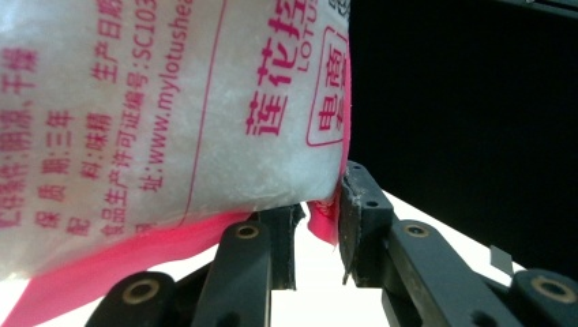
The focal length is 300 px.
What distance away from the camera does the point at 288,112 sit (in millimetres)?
75

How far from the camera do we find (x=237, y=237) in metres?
0.071

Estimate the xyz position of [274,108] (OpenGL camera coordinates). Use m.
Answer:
(-0.003, 0.013, -0.073)

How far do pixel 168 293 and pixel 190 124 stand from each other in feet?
0.116

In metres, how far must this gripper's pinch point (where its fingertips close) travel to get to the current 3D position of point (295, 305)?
0.101

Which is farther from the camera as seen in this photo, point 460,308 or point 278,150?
point 278,150

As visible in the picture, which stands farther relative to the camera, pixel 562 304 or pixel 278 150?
pixel 278 150

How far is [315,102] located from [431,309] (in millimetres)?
52

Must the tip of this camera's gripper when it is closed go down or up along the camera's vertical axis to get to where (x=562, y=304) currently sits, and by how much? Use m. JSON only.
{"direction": "down", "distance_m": 0.019}

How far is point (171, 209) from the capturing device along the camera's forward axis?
2.88 inches

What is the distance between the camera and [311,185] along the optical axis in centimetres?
8.6

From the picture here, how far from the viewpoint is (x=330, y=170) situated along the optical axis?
89 mm

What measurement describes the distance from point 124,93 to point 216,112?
0.062 feet

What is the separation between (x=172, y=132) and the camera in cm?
6.6

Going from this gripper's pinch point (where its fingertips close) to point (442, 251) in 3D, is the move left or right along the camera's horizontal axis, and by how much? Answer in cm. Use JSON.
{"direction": "right", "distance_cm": 2.4}

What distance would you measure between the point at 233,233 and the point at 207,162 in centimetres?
1.8

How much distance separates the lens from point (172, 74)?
0.062 m

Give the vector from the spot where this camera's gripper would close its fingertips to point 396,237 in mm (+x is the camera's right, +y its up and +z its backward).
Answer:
(15, -11, 42)

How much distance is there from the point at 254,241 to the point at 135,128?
0.120 feet

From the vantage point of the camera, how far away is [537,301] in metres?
0.053

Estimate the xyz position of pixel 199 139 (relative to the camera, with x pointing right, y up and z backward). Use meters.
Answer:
(-0.020, 0.005, -0.068)

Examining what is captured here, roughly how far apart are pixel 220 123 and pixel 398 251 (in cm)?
5.1

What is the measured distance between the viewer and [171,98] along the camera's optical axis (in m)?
0.064

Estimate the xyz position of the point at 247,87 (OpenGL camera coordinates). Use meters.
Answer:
(-0.009, 0.017, -0.068)

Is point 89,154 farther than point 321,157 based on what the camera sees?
No
